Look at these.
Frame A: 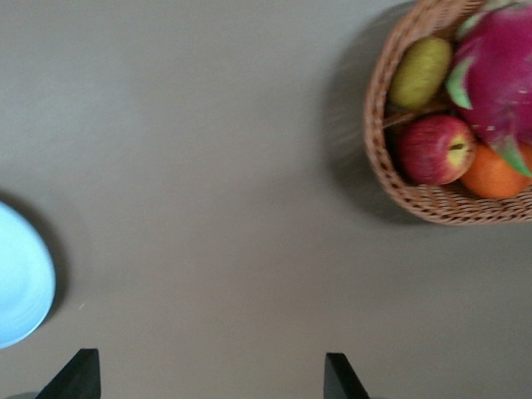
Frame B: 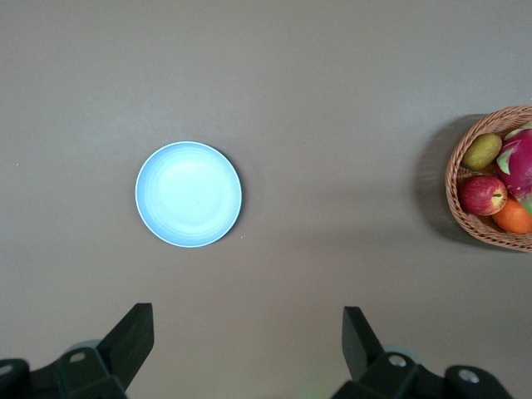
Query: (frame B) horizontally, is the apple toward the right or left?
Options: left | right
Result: right
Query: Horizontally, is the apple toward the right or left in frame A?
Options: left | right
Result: right
